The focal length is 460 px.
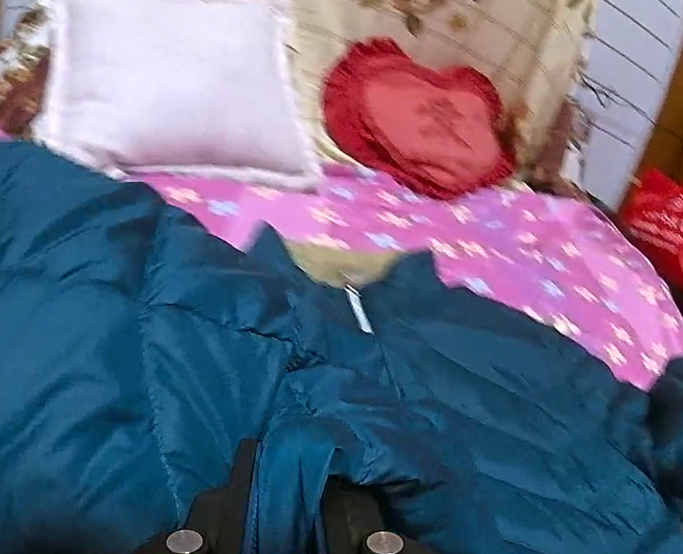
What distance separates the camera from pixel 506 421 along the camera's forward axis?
0.33 metres

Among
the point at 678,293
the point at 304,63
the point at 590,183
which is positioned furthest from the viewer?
the point at 590,183

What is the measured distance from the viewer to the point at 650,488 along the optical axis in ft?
0.93

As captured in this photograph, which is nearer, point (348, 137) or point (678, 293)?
point (348, 137)

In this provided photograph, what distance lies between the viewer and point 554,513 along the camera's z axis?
256mm

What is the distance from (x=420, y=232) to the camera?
62.3cm

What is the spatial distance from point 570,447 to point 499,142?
2.704 ft

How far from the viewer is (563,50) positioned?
0.82 metres

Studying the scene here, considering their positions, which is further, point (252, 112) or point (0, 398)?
point (252, 112)

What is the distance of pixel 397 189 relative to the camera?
84.5 centimetres

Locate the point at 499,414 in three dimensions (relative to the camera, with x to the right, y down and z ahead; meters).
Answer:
(0.126, 0.104, 0.334)

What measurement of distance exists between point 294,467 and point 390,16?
95.3 centimetres

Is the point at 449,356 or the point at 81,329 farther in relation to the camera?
the point at 449,356

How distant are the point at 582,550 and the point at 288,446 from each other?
26.1cm

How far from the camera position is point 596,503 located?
0.892 feet

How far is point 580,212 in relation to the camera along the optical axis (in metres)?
0.97

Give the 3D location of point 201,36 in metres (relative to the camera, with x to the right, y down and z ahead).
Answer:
(-0.201, -0.377, 0.615)

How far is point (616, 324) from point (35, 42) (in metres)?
1.04

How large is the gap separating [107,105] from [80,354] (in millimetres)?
511

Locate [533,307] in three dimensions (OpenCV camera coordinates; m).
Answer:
(0.242, 0.032, 0.543)

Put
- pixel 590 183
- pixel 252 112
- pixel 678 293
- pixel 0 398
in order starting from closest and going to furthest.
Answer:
1. pixel 0 398
2. pixel 252 112
3. pixel 678 293
4. pixel 590 183

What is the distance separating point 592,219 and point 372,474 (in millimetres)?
1080

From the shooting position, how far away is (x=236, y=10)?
667mm
